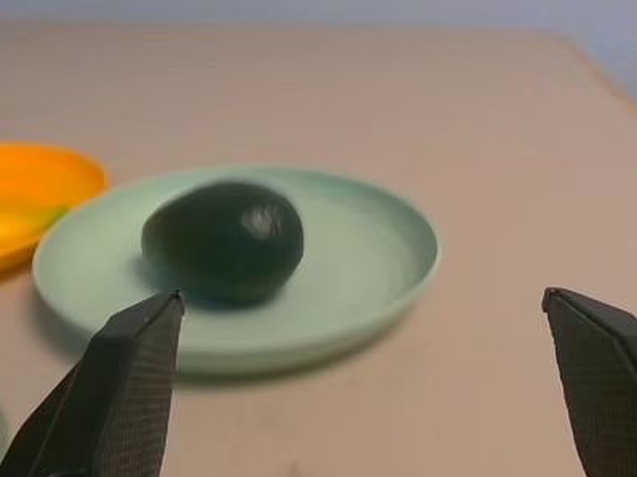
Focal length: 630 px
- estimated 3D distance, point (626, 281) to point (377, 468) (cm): 17.1
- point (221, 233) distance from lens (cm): 25.5
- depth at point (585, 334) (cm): 10.9
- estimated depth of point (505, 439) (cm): 20.7
